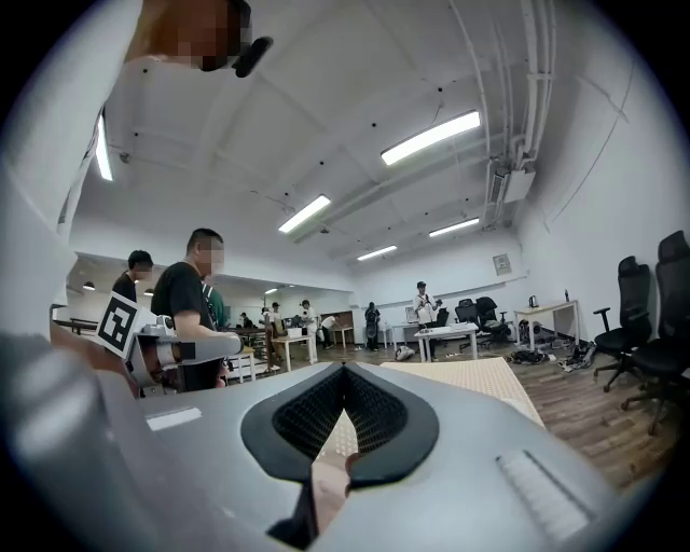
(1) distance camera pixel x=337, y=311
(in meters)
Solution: about 6.366 m
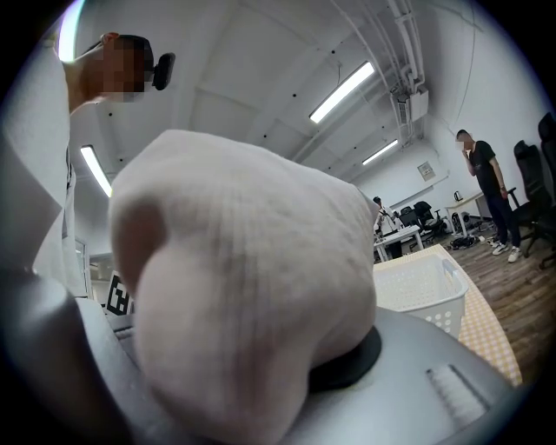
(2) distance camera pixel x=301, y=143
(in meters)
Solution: about 3.028 m
